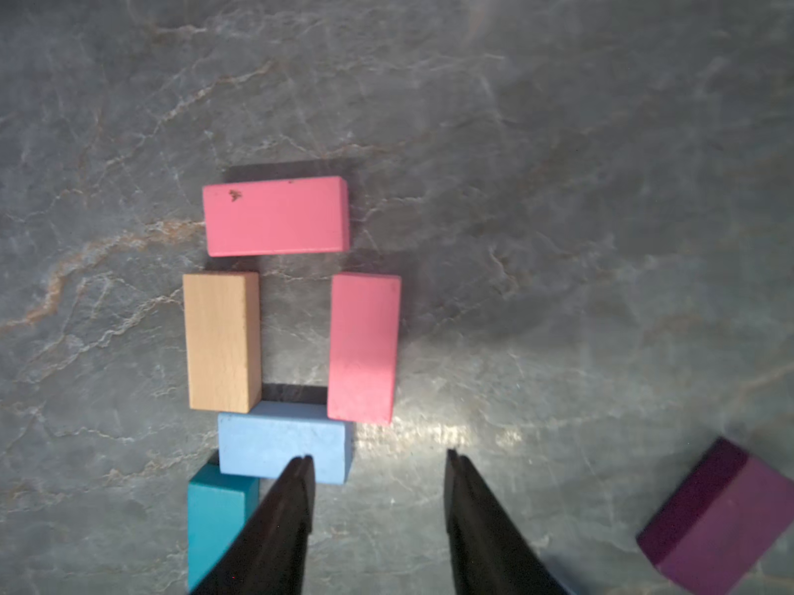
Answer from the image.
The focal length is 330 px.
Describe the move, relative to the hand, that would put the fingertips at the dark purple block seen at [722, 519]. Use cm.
right: 14.1, down: 5.1, forward: 2.1
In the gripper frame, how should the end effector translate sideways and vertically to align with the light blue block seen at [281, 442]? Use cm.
left: 4.4, down: 3.9
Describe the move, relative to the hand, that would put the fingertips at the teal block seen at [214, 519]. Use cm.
left: 7.9, down: 7.7, forward: 3.5
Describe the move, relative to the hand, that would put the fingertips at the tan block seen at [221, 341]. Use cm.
left: 7.0, up: 0.1, forward: 6.3
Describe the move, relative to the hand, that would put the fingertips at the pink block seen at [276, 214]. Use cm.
left: 4.3, up: 5.2, forward: 7.6
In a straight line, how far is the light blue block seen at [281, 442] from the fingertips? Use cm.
7.4
